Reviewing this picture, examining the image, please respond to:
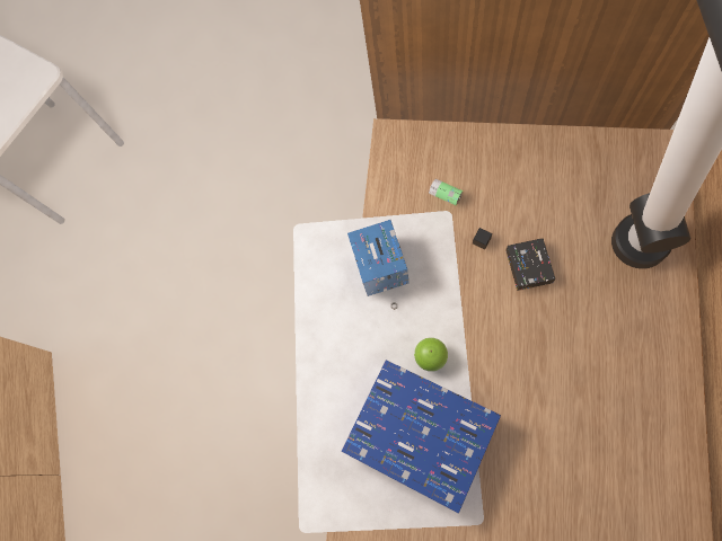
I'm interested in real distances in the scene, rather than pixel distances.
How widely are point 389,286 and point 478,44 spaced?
0.497 metres

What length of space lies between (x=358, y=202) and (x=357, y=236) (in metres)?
1.124

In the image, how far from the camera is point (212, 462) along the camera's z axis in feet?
6.657

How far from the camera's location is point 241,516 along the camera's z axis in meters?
1.968

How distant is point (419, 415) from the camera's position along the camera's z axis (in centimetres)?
107.1

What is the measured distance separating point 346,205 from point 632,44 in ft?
4.155

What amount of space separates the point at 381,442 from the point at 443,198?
492 millimetres

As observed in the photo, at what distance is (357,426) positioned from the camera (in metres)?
1.076

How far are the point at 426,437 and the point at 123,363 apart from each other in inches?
57.49

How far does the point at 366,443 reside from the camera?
1.066 meters

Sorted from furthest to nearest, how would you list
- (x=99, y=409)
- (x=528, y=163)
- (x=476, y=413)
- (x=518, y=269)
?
1. (x=99, y=409)
2. (x=528, y=163)
3. (x=518, y=269)
4. (x=476, y=413)

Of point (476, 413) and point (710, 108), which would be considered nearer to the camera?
point (710, 108)

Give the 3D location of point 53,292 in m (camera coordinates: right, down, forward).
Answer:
(-1.140, 0.082, 2.278)

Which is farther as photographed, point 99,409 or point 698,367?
point 99,409

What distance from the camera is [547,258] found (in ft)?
3.824

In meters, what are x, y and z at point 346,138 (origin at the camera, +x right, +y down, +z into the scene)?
(-0.054, -0.506, 2.346)

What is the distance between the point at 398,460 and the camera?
1.052m

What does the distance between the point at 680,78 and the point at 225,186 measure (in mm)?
1609

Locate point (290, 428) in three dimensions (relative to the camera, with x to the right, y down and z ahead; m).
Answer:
(-0.234, 0.525, 2.036)

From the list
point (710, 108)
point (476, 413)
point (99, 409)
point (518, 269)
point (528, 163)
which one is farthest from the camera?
point (99, 409)

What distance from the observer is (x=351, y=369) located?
46.05 inches

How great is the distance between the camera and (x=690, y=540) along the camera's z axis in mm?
1023

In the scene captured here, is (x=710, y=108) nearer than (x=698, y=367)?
Yes
